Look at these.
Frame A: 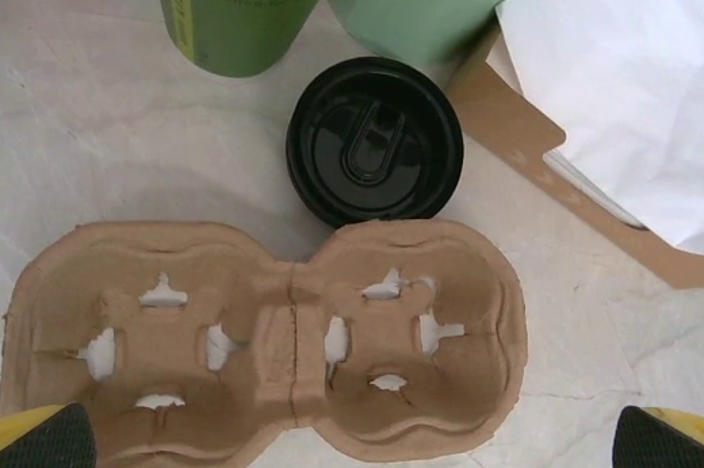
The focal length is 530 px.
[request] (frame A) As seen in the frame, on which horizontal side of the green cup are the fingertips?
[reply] right
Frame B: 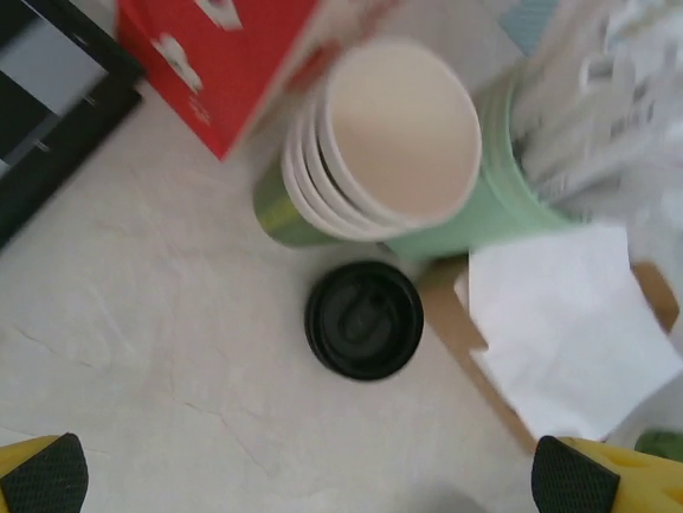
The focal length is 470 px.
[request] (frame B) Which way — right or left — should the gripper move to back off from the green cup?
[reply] left
